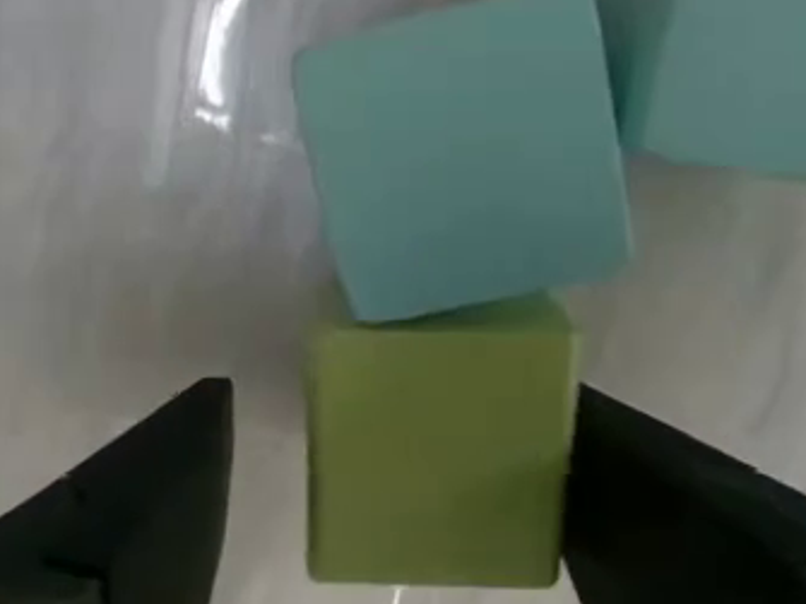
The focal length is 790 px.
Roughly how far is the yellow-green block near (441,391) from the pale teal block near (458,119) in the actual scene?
approx. 2.9 centimeters
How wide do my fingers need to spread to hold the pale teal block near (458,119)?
approx. 3.2 centimeters
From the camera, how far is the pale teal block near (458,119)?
approx. 8.3 centimeters
